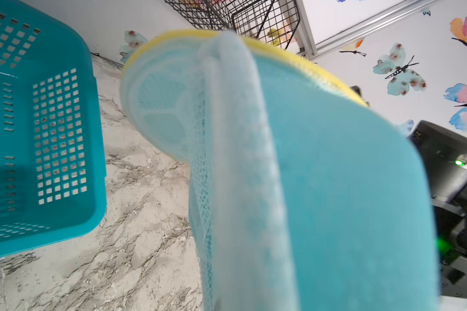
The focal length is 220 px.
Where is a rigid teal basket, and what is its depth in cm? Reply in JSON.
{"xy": [18, 196], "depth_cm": 28.7}
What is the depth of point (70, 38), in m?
0.304
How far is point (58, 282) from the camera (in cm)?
30.1
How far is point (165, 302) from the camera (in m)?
0.438
